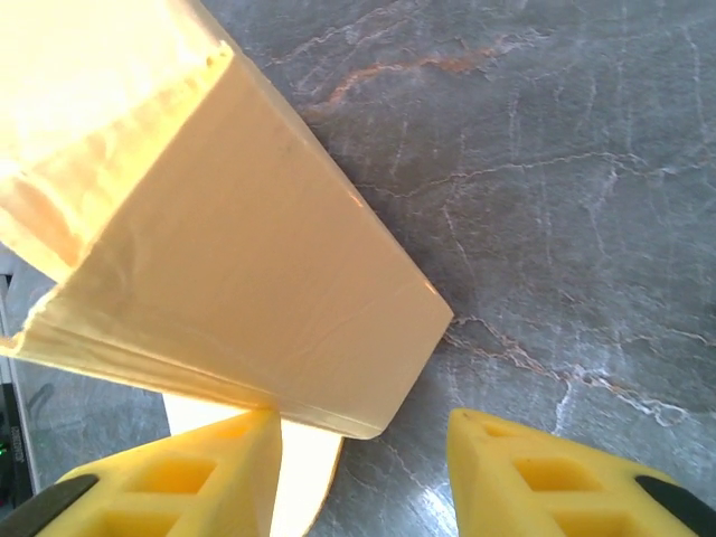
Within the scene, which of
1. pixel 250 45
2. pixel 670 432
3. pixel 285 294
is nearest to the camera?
pixel 285 294

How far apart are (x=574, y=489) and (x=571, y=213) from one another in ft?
0.280

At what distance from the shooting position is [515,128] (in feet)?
0.481

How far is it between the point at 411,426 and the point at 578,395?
5.9 cm

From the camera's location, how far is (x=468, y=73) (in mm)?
161

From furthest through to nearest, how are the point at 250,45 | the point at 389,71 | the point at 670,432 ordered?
the point at 250,45 → the point at 389,71 → the point at 670,432

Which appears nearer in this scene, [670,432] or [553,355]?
[670,432]

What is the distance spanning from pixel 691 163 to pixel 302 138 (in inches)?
4.16

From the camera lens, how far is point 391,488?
15.9cm

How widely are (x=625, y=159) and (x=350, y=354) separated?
9.5 centimetres

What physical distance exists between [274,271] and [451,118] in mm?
115

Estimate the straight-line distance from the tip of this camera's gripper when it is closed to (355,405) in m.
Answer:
0.024

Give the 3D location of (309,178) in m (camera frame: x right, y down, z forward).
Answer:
(-0.009, -0.014, 0.073)

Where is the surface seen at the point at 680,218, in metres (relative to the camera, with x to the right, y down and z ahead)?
(0.083, -0.012, 0.113)

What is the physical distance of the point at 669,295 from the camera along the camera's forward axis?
0.370 feet

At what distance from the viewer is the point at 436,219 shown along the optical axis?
6.37 inches

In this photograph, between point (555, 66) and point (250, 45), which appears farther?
point (250, 45)

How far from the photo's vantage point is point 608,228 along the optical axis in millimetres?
124

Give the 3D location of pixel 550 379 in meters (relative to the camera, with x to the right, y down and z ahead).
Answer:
(0.056, 0.034, 0.128)

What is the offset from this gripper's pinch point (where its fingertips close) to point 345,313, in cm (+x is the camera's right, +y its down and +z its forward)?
(-0.4, -2.5, 0.2)

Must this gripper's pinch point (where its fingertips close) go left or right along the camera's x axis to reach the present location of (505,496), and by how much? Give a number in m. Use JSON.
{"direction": "right", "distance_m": 0.019}

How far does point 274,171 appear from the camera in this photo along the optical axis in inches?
2.67

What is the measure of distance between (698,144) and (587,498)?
101mm

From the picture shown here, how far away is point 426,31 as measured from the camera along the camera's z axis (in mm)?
177

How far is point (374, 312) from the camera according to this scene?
4.12 inches

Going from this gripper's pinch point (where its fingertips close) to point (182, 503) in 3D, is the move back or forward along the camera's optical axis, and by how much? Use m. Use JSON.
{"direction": "back", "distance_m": 0.035}
